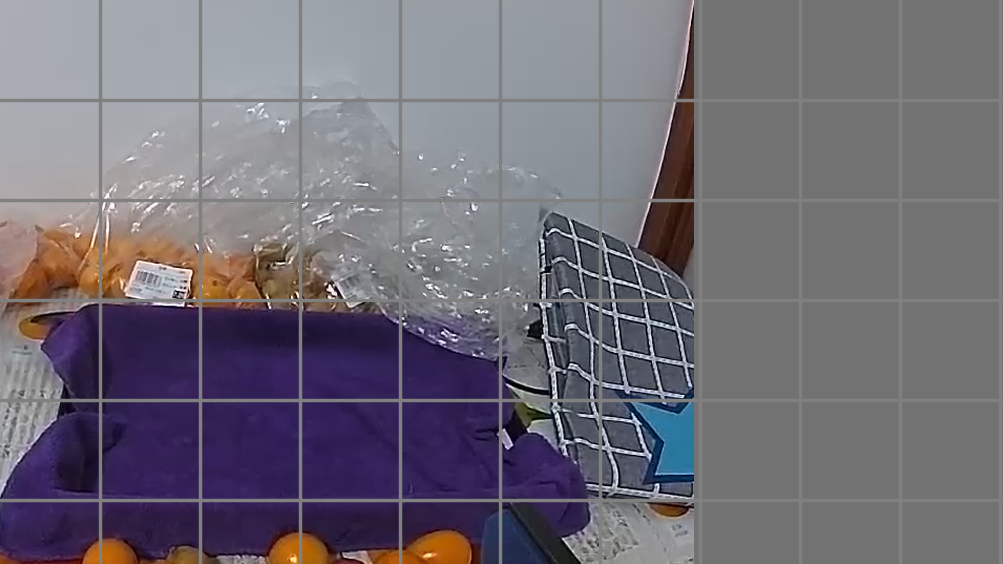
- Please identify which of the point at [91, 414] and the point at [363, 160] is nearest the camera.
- The point at [91, 414]
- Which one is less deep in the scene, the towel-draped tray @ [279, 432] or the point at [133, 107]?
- The towel-draped tray @ [279, 432]
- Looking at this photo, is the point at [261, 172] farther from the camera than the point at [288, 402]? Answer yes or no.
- Yes
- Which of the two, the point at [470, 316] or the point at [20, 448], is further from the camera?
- The point at [470, 316]
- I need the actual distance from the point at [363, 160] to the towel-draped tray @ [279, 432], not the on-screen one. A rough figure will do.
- 28 cm
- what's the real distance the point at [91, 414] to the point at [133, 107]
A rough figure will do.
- 33 cm
